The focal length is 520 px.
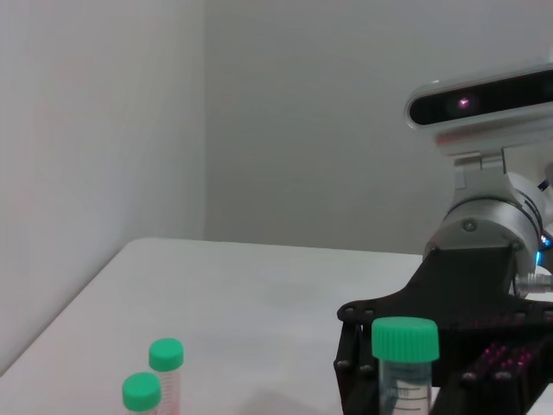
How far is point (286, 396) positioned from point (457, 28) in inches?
30.28

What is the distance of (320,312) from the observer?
2.107 ft

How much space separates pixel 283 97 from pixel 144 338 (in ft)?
2.07

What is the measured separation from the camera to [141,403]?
0.998ft

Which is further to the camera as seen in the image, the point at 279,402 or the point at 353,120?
the point at 353,120

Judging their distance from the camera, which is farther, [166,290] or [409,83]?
[409,83]

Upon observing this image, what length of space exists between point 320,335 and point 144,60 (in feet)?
1.59

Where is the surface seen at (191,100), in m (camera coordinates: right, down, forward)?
(-0.151, -0.208, 1.006)

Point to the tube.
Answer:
(404, 364)

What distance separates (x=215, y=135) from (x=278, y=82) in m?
0.17

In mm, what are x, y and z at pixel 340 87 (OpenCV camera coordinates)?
(137, -241, 1042)

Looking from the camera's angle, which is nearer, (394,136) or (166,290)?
(166,290)

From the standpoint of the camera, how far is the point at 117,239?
764 mm

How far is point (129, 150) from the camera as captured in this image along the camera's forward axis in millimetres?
772

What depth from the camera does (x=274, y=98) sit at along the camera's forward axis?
1.07 m

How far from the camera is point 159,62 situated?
84.6 centimetres

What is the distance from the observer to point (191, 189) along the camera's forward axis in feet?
3.49

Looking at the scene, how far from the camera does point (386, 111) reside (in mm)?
1047
